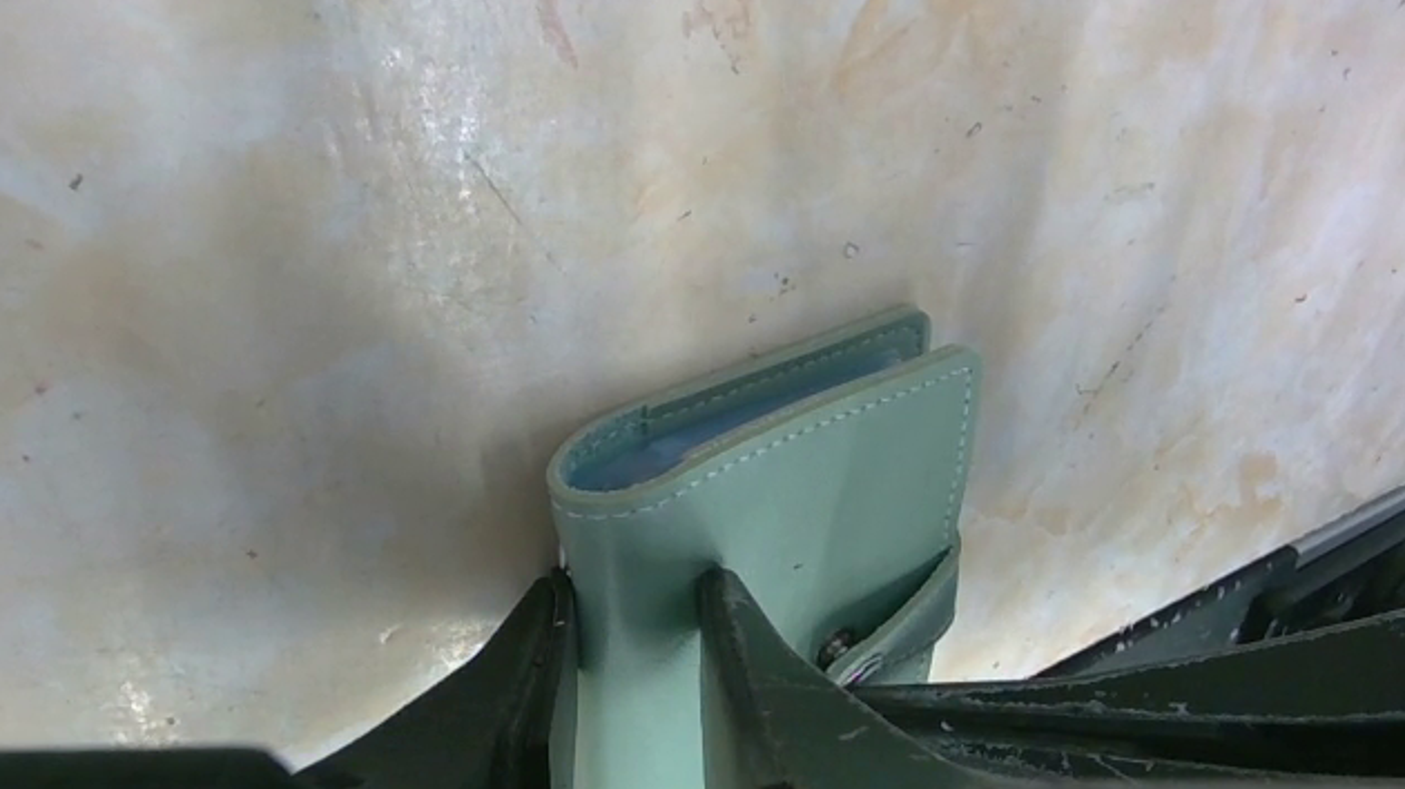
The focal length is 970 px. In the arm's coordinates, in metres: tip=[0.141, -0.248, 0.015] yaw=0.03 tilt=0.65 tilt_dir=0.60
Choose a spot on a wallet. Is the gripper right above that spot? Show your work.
Wallet: at (781, 473)
Spot straight below the gripper: (635, 593)
Error right in the image ≈ 0.020 m
Error up in the image ≈ 0.020 m
Image right, in the arm's axes = (cos(yaw), sin(yaw)) = (cos(0.03), sin(0.03)) = (1.000, 0.030)
Image up, in the arm's axes = (-sin(yaw), cos(yaw)) = (-0.030, 1.000)
Move = error right · image right + error up · image up = 0.020 · (1.000, 0.030) + 0.020 · (-0.030, 1.000) = (0.019, 0.021) m
Target = tip + move = (0.141, -0.248) + (0.019, 0.021) = (0.160, -0.227) m
Length of the move = √(0.019² + 0.021²) = 0.028 m
Lined up (within 0.02 m)? 0.028 ≥ 0.02, so no
